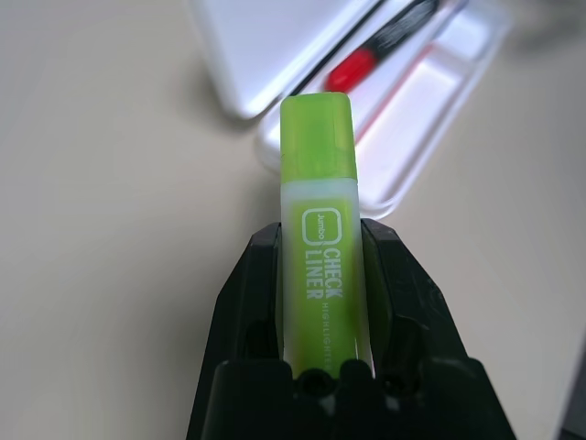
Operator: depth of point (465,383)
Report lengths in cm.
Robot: about 6.2 cm
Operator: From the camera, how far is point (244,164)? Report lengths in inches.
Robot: about 8.0 in
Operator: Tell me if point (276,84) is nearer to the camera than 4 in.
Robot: no
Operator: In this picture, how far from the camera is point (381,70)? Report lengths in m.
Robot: about 0.237 m
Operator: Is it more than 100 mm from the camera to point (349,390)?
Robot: no
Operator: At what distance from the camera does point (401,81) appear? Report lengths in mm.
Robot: about 235 mm
